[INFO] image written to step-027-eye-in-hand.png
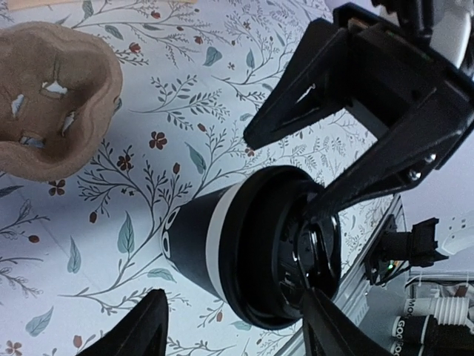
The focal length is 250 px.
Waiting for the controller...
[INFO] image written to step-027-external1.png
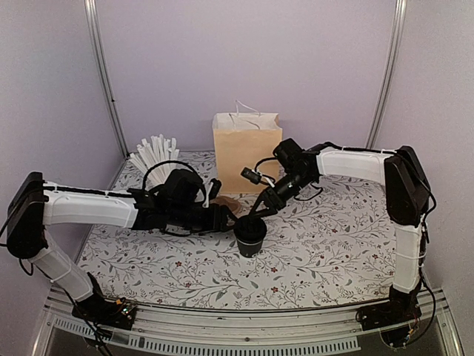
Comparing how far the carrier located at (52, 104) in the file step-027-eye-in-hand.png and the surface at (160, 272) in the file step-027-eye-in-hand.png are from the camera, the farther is the surface at (160, 272) in the file step-027-eye-in-hand.png.
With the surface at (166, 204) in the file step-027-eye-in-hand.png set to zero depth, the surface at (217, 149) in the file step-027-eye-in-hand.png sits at 0.040 m.
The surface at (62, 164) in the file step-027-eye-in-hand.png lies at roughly 0.121 m from the camera.
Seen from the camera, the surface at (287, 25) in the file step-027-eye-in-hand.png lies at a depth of 0.373 m.
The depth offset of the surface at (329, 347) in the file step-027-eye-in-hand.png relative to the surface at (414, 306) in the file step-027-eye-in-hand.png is -0.500 m.
